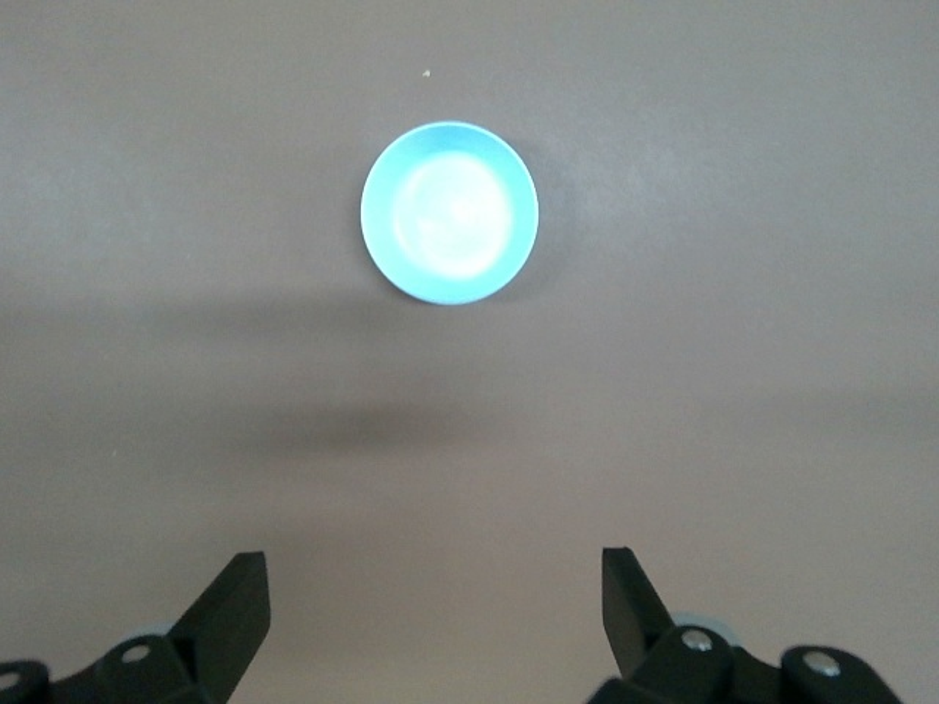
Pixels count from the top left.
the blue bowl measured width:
5 in
